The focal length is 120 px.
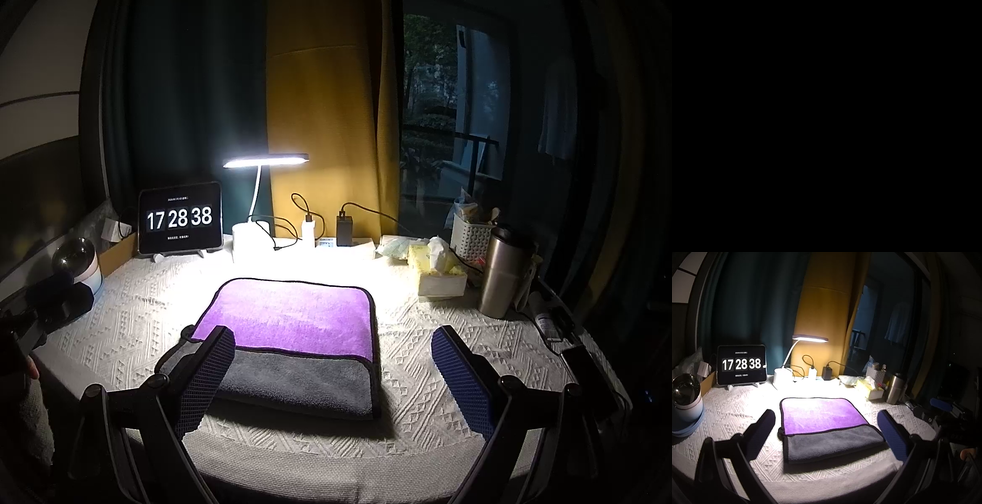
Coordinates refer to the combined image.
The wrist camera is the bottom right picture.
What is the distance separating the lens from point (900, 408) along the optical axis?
546 millimetres

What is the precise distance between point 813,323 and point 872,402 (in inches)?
18.94

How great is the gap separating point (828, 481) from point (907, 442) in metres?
0.236

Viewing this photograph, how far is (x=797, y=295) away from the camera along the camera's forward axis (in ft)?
1.594

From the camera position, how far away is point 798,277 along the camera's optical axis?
0.441 m

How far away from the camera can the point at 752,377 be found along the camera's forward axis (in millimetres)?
487

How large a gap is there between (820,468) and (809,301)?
2.082 ft

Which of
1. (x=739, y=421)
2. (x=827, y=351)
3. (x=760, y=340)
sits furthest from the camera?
(x=827, y=351)

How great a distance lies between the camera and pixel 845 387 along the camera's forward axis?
0.682m

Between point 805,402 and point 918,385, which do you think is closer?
point 805,402

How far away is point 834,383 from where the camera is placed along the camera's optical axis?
67.5cm

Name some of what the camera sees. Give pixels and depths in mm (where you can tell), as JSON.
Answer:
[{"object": "towel", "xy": [824, 423], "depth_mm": 386}, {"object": "lit desk lamp", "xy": [810, 340]}, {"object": "steel lid", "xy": [685, 399]}, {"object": "tablet clock", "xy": [742, 365], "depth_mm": 455}]

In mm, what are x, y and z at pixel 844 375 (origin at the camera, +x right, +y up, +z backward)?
(107, 16, -744)

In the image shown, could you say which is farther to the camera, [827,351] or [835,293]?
[827,351]

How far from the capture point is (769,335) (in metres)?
0.522

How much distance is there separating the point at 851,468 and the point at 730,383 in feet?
1.814

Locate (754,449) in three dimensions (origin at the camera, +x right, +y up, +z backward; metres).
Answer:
(-0.052, -0.052, -0.067)

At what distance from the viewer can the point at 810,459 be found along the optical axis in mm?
237
